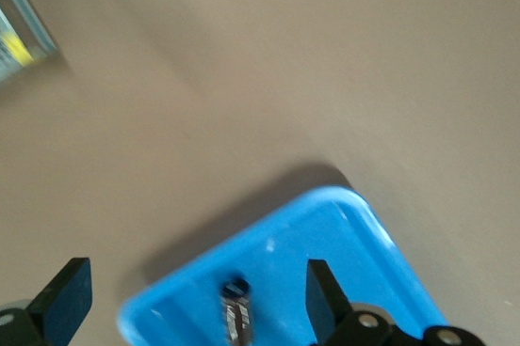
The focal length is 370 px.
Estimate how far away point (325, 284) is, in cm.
12.8
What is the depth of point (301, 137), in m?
0.32
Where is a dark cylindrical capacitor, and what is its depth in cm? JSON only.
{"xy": [234, 291], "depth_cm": 34.3}
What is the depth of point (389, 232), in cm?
34.2
